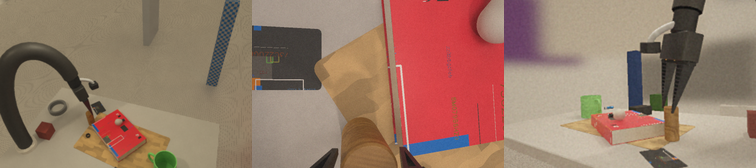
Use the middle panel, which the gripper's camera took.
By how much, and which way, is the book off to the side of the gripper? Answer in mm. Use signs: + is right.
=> +71
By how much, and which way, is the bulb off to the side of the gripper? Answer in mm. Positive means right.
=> +92
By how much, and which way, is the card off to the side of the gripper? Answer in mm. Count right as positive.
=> -81
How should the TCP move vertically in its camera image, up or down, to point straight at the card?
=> up
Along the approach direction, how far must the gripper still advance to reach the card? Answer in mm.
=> 64
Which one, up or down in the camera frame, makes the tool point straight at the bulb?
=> up
